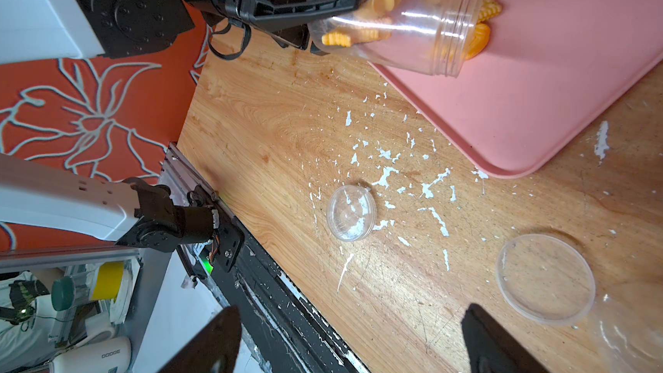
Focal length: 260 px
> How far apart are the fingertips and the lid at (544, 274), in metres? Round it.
0.20
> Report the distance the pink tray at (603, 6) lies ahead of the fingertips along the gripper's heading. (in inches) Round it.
7
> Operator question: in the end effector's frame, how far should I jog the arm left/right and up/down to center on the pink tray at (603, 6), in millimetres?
204 to the right and 105 up
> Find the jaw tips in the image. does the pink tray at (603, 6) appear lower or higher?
higher
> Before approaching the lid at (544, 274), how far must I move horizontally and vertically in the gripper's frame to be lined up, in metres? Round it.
0.16 to the right and 0.08 down
